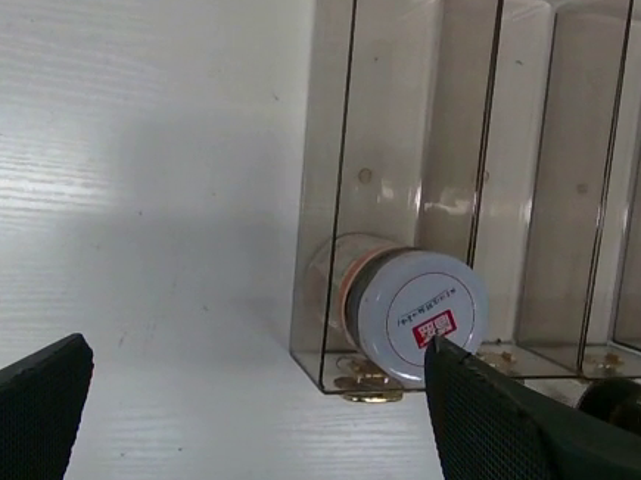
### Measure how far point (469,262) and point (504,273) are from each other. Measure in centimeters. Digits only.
3.6

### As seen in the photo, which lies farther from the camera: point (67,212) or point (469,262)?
point (469,262)

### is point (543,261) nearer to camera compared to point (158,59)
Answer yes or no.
no

